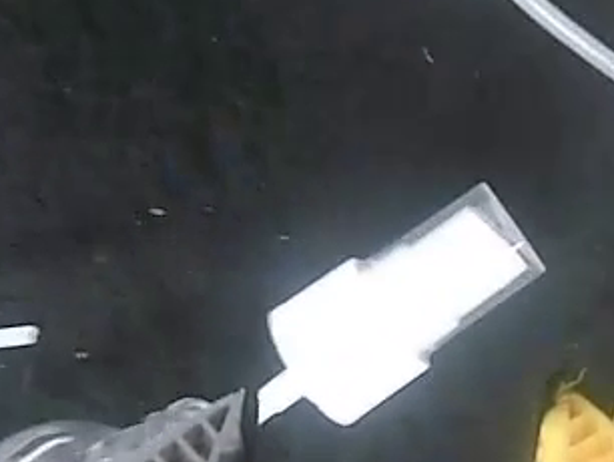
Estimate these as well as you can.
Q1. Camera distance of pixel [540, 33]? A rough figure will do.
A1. 16 centimetres from the camera.

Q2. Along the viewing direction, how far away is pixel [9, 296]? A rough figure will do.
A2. Looks like 19 centimetres.

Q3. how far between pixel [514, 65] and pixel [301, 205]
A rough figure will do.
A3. It's about 5 centimetres.

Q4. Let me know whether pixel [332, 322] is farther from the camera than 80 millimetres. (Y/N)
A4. Y

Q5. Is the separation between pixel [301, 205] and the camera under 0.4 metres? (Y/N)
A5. Y

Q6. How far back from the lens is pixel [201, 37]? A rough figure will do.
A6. Approximately 18 centimetres.

